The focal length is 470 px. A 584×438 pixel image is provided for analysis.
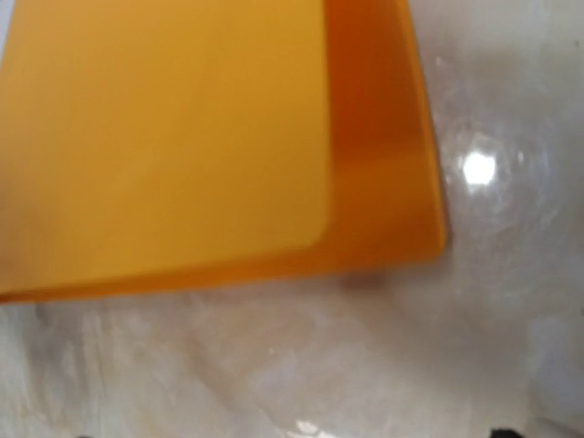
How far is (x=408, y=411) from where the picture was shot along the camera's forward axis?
12.5 cm

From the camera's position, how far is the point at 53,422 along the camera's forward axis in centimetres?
24.2

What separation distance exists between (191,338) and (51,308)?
0.118m

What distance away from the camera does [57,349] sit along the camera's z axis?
24.0cm

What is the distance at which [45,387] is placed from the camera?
0.814ft

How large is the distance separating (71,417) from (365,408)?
0.586 ft

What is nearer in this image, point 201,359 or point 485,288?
point 485,288

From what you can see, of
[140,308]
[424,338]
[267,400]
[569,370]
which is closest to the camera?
[569,370]

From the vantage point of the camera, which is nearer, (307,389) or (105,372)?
(307,389)

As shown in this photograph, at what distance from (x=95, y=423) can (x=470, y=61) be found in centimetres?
23.0

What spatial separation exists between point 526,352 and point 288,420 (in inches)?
3.14

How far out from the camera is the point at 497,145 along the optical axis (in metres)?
0.116

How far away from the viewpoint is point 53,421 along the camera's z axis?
0.243 m

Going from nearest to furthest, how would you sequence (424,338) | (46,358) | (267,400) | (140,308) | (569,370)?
(569,370) → (424,338) → (267,400) → (140,308) → (46,358)

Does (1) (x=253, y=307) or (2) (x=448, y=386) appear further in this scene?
(1) (x=253, y=307)

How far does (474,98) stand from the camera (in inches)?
4.73

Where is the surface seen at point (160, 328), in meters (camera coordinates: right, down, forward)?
(-0.053, 0.045, 0.187)

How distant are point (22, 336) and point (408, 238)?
257mm

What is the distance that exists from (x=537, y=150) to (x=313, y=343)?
8.7cm

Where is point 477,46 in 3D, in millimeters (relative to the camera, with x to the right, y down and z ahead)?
(53, -48, 120)

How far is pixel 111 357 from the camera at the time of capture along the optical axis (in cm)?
20.7

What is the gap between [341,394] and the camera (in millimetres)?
138

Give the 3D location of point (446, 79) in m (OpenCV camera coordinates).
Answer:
(0.045, -0.039, 0.125)
